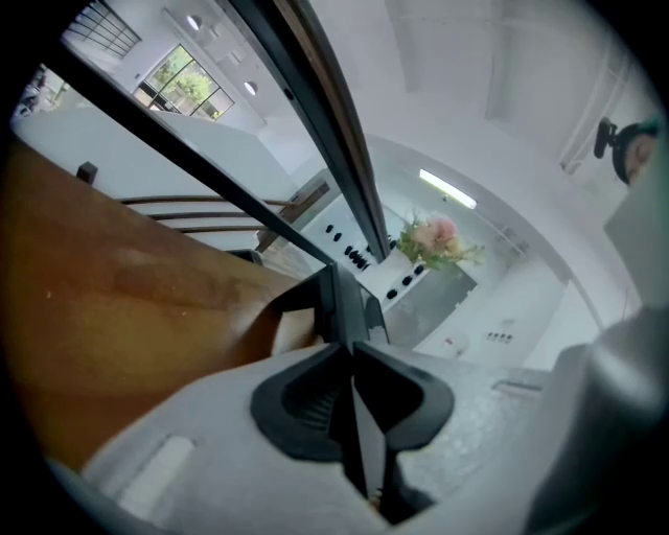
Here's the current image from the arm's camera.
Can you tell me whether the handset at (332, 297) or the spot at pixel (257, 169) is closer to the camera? the handset at (332, 297)
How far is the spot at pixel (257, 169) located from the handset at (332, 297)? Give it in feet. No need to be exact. roughly 6 feet
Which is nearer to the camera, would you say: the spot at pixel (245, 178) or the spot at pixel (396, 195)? the spot at pixel (245, 178)
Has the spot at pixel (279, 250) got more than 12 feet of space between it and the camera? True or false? false
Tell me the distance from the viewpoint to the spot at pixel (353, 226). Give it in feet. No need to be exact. roughly 13 feet
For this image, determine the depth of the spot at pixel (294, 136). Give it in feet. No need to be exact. roughly 9 feet
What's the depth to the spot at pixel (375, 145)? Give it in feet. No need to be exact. roughly 6 feet
